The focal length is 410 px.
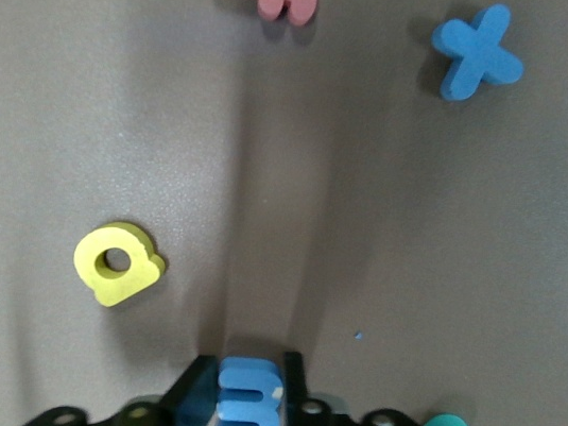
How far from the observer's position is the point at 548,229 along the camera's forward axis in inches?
5.97

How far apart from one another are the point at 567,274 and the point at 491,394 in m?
0.055

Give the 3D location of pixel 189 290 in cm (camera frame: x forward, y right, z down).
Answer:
(14.5, -3.4, 2.8)

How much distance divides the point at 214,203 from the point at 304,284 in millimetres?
43

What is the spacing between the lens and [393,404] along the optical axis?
0.529 ft

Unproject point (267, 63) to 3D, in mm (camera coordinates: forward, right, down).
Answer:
(132, -5, -48)

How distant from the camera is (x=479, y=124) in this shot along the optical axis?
0.142 metres

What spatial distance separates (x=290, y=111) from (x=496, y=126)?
0.232 ft

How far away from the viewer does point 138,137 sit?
132mm

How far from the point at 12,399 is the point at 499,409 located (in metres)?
0.189

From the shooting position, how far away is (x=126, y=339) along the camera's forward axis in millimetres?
146

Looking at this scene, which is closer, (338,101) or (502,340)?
(338,101)

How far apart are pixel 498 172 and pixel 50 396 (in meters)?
0.182

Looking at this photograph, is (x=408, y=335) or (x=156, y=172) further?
(x=408, y=335)

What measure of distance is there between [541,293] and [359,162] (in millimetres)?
88

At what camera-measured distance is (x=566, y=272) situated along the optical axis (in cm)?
15.6

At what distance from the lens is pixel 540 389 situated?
0.543 ft

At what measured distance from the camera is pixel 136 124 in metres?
0.132

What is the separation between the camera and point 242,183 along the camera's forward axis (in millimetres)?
139

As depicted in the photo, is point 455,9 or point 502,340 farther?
point 502,340

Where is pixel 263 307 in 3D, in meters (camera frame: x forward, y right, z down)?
(0.148, -0.007, 0.034)
